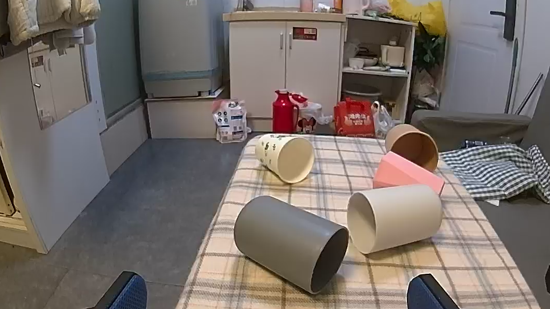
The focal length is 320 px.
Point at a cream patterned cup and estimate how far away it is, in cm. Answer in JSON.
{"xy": [284, 156], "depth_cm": 48.3}
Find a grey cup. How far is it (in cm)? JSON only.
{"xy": [290, 241], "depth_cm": 29.0}
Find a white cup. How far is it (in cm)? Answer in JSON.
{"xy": [394, 218], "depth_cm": 34.1}
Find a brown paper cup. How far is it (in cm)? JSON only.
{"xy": [412, 145], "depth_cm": 52.8}
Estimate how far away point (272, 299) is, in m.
0.300
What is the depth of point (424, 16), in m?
1.793
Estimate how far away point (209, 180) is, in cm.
158.5
